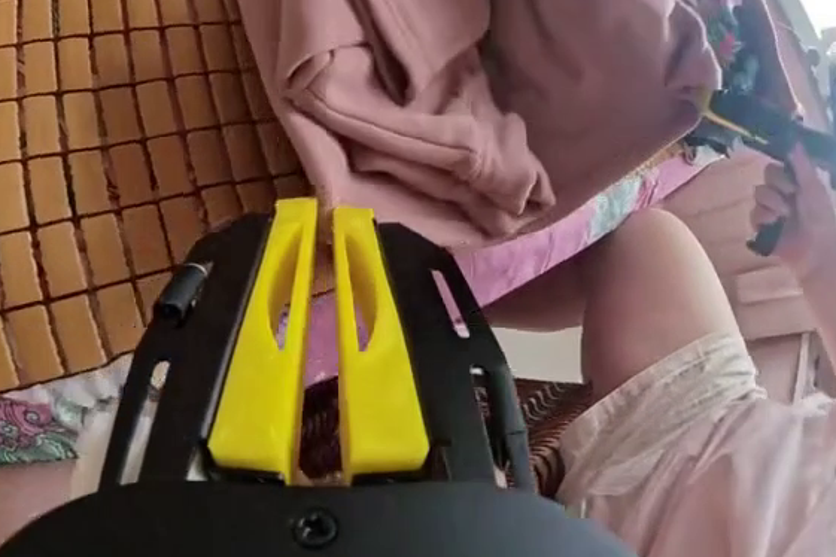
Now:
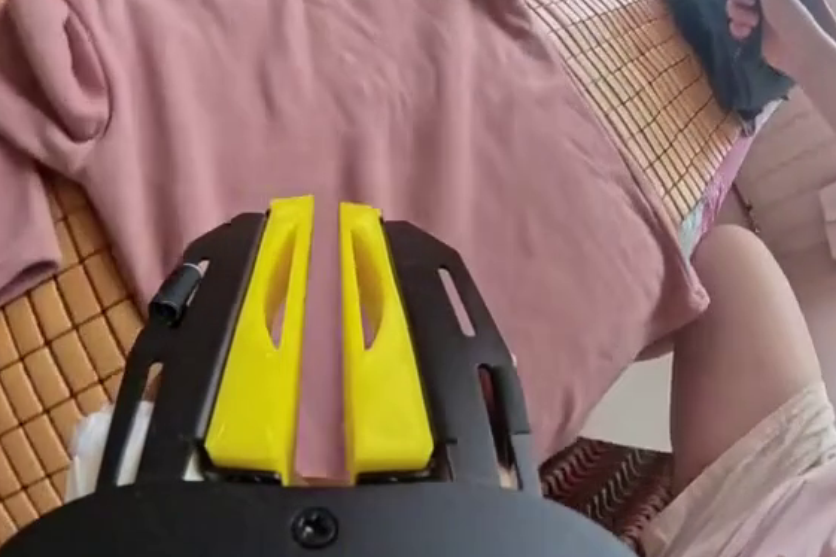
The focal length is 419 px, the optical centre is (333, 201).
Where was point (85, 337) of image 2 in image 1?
[92, 2]
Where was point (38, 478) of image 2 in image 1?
out of view
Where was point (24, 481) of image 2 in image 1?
out of view
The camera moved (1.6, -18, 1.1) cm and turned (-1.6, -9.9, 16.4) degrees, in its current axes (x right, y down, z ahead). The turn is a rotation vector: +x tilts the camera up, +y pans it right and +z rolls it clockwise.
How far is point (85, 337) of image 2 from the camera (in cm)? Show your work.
Same point in image 1: (92, 2)
Lens distortion: too large to triangulate
Depth by eye ≈ 23.9 cm
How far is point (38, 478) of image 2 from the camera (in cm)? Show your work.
Same point in image 1: out of view, so can't triangulate
Depth by eye ≈ 19.8 cm
